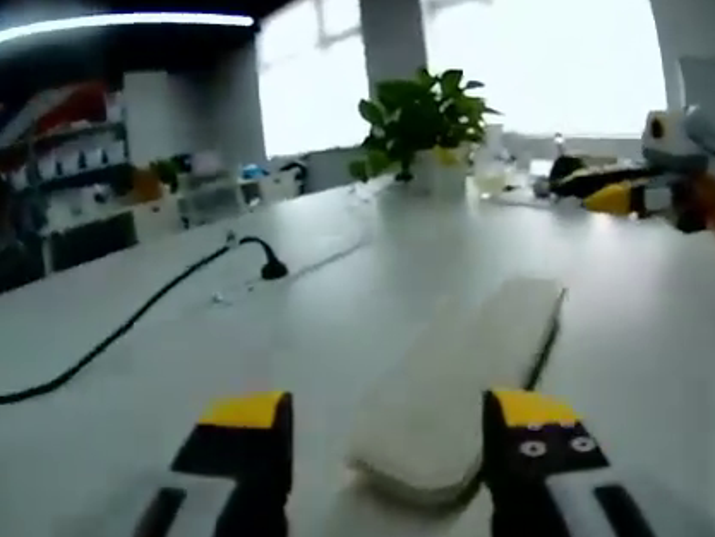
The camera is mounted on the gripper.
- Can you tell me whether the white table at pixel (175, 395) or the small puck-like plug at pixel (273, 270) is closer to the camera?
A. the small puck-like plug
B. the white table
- B
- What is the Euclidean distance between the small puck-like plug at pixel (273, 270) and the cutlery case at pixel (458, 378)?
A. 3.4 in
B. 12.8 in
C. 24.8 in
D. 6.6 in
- B
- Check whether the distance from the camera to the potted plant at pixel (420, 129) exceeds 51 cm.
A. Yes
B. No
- A
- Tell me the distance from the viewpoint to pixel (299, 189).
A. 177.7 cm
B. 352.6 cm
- B
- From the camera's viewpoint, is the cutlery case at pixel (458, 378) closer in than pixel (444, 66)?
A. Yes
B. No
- A
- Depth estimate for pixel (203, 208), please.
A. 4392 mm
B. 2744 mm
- B
